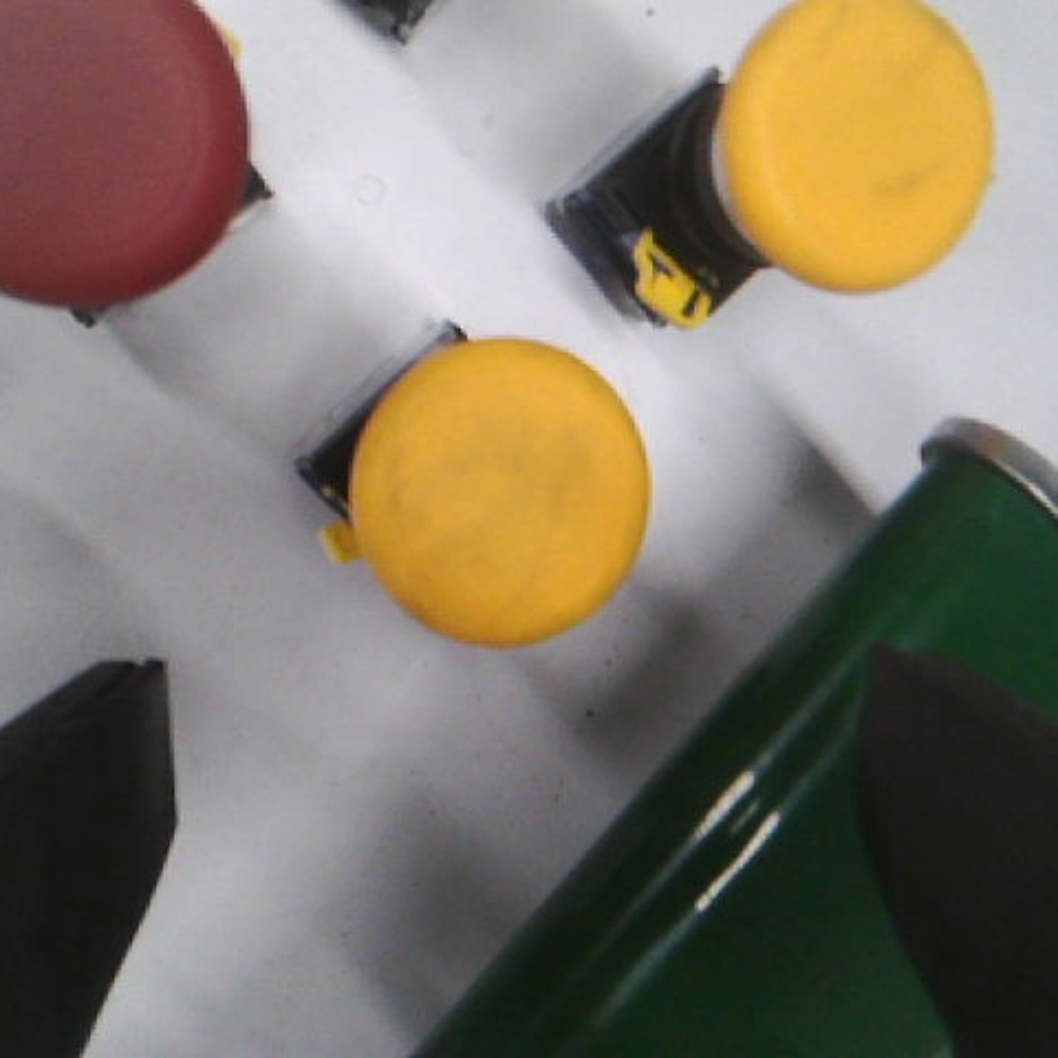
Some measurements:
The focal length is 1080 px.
If the red button at [58, 142] were dragged vertically to the bottom of the photo, would the bottom-left quarter contain it?
Yes
Reading the image from its top edge downward, does the red button at [58, 142] come after the yellow button at [499, 479]?
No
If a sheet slid horizontally across the camera's lens and covered the red button at [58, 142] before the yellow button at [499, 479], which side did it come in from, left or right?
Left
